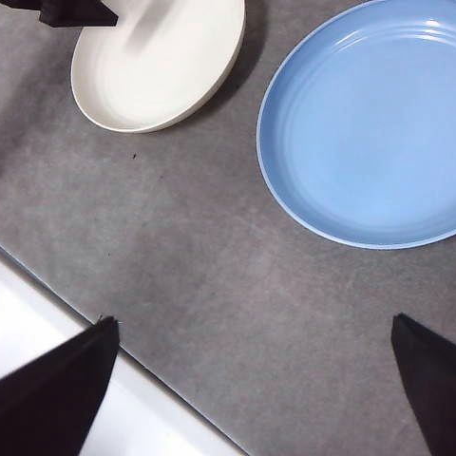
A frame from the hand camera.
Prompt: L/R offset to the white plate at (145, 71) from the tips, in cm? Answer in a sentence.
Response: The arm's lateral step to align the jaws with the white plate at (145, 71) is 11.3 cm left.

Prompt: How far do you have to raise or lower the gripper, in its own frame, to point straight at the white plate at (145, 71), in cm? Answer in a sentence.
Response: The gripper's vertical error to the white plate at (145, 71), expressed in its own frame, is 6.1 cm up.

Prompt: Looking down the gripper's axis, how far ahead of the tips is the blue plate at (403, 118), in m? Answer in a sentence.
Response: In the gripper's forward direction, the gap from the tips to the blue plate at (403, 118) measures 0.233 m.

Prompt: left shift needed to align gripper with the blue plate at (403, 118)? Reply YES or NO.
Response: NO.

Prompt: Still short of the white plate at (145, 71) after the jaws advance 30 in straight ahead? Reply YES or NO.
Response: NO.

